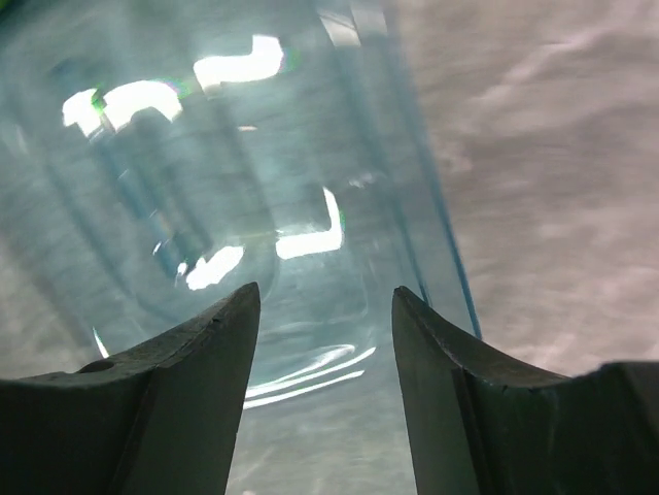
What distance is the point at column 109, row 123 from the camera at? 0.19 metres, roughly.
Taking depth into account, what's the distance between the point at column 435, row 339 and the point at column 109, row 123? Best guess: 0.18 metres.
For this photo, is the point at column 435, row 339 or the point at column 511, row 276 closer to the camera? I'd say the point at column 435, row 339.
Tell me the distance from the camera to the point at column 368, row 165. It's roughly 0.18 metres from the lens.
If I'm looking through this camera, how far away is the point at column 543, row 152? It's roughly 0.17 metres from the lens.
For this photo, is the point at column 460, row 291 or the point at column 186, row 57 closer to the camera? The point at column 186, row 57, I think.
